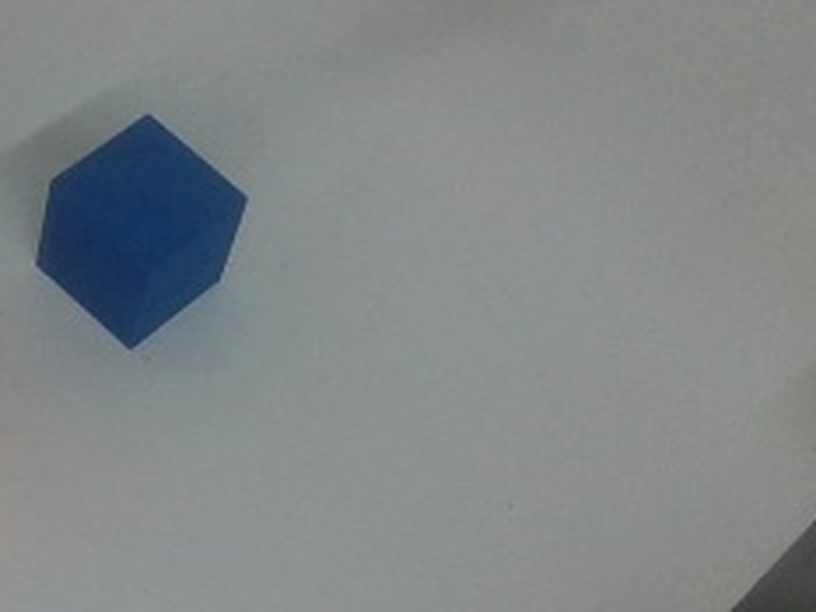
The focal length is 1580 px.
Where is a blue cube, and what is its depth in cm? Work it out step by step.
Location: (145, 208)
Edge pixels: (73, 298), (200, 158)
Size in pixels = sqrt((200 - 73)**2 + (298 - 158)**2) = 189 px
Real size ~ 6.8 cm
Distance = focal length * real size / size in pixels = 1580 * 6.8 / 189 = 56.8 cm
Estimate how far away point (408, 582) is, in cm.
53.4
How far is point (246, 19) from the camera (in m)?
0.662
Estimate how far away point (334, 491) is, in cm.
54.8
